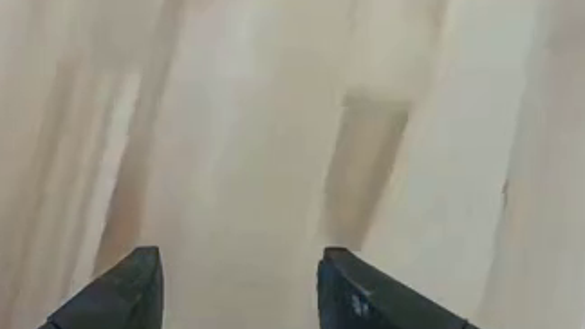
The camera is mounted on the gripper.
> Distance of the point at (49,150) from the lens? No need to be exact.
25 cm
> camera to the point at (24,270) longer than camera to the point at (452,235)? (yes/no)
no
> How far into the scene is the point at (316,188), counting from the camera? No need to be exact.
28 cm
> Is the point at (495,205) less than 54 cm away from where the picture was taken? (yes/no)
yes
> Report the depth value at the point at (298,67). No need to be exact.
28 cm
